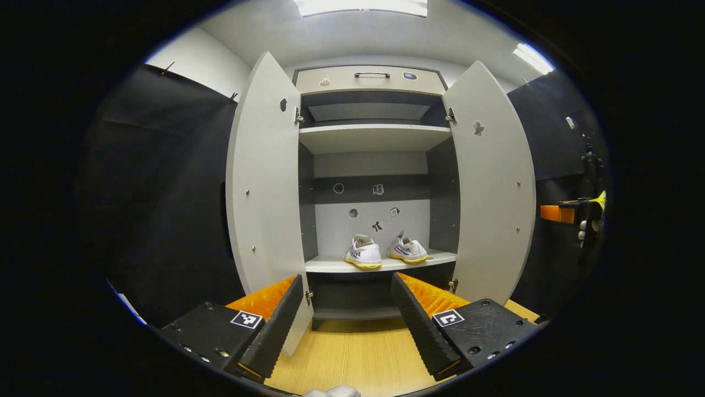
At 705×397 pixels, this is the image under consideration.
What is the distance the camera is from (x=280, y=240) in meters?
0.346

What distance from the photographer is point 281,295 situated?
10.9cm

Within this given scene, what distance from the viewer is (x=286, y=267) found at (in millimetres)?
358

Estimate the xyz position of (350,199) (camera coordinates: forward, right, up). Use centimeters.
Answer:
(72.6, -0.6, 1.1)

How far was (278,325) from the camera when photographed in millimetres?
76

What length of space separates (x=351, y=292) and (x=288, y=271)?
0.401 metres

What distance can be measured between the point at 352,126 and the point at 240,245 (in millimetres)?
436

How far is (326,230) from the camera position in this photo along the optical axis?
0.732 m

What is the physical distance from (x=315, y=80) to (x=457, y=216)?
0.699 metres

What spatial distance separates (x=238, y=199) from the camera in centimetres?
21.7

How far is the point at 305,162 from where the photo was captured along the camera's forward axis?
1.959ft

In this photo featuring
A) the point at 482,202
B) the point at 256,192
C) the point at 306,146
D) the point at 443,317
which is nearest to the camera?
the point at 443,317

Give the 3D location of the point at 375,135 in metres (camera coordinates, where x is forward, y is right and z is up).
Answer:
(0.526, 0.075, 0.239)

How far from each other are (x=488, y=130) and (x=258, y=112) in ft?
1.708

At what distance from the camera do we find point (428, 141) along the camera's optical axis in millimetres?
572

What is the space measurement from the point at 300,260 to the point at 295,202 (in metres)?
0.185

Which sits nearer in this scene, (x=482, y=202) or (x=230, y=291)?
(x=482, y=202)

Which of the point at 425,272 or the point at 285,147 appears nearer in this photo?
the point at 285,147

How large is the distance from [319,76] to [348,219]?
2.112ft

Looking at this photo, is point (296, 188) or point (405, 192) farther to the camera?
point (405, 192)

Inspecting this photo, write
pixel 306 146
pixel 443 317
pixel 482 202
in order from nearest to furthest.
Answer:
pixel 443 317
pixel 482 202
pixel 306 146

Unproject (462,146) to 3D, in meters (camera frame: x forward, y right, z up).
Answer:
(0.438, 0.339, 0.189)

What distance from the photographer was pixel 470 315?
0.060 metres
